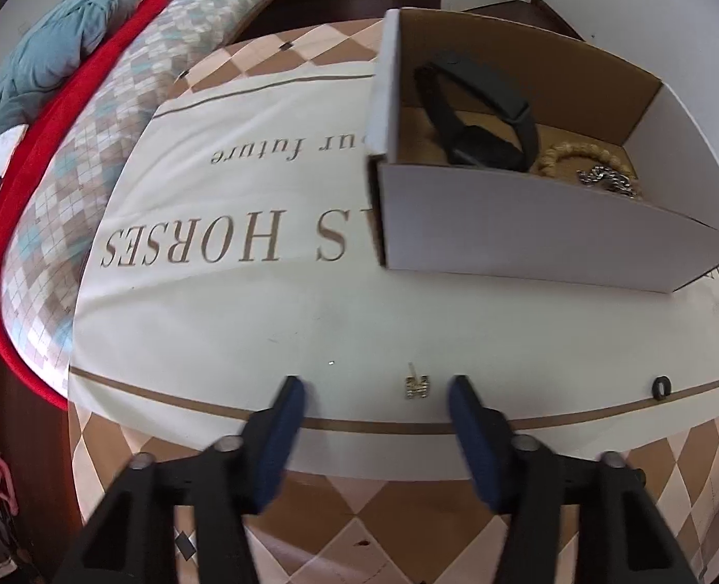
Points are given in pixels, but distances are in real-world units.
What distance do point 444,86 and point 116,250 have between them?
0.782 ft

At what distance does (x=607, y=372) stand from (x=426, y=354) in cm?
9.3

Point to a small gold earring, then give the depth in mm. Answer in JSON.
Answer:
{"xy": [417, 387], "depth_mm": 125}

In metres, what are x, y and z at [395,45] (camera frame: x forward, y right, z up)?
(0.100, 0.013, 0.101)

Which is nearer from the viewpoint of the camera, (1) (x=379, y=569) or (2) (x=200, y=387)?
(1) (x=379, y=569)

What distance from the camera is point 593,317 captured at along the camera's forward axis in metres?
0.124

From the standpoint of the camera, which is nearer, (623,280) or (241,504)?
(241,504)

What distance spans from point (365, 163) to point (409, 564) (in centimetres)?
15.5

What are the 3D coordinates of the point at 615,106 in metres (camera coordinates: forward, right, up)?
(0.129, 0.166, 0.124)

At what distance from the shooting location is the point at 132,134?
10.38 inches

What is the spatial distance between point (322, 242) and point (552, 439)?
0.465ft

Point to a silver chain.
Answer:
(610, 180)

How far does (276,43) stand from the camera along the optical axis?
0.235m

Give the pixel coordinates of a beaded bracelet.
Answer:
(573, 154)

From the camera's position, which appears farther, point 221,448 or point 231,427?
point 231,427

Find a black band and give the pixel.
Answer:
(481, 113)

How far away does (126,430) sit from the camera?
0.129m

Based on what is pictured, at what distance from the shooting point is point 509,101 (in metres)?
0.113

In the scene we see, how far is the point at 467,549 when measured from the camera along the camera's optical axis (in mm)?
98

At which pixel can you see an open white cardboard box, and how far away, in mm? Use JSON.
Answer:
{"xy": [527, 227], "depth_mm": 93}

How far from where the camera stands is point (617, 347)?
117 millimetres

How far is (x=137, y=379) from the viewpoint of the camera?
13.9 centimetres
